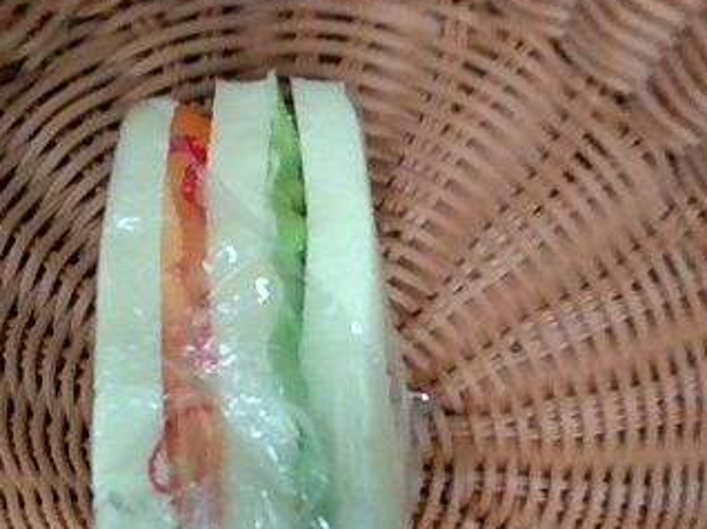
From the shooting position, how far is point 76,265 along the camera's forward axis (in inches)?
8.14

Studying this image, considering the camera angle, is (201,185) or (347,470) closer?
(347,470)

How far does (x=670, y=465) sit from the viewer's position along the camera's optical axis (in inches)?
7.84

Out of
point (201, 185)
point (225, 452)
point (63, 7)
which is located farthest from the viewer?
point (63, 7)

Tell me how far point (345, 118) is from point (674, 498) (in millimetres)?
119

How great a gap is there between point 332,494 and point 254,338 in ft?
0.09

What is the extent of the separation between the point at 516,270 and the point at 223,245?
0.07 metres

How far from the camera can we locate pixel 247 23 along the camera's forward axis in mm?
194

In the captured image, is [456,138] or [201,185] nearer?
[201,185]

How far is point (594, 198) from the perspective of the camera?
0.625 ft

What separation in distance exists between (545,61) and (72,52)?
105 mm

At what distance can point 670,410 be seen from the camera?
19.6cm

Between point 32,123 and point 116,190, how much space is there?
0.05m

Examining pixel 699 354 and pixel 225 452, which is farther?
pixel 699 354

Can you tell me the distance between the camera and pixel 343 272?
0.497 feet

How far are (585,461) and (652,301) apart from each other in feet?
0.14

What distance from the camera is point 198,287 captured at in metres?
0.15

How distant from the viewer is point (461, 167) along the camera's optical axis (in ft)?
0.64

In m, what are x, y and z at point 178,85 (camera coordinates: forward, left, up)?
(0.199, 0.039, 0.040)

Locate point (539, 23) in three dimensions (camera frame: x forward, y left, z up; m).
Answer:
(0.184, -0.039, 0.050)

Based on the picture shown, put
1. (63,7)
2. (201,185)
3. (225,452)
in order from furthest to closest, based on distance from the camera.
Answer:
(63,7) > (201,185) > (225,452)

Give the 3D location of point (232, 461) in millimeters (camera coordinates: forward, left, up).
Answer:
(132, 19, -31)

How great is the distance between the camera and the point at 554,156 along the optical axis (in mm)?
191
